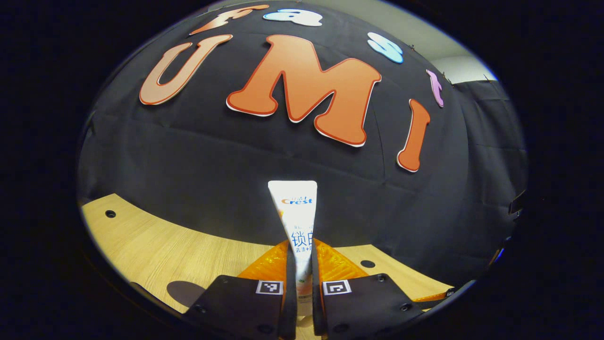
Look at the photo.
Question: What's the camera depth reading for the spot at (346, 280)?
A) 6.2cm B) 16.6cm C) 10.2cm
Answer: A)

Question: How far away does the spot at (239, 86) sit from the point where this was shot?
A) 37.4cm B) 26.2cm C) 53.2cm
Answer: B)

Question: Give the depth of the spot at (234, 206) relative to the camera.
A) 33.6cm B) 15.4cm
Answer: A)

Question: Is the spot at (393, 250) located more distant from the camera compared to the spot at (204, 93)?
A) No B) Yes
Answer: B)

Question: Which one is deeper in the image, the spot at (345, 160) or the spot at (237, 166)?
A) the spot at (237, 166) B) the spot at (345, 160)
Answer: B)

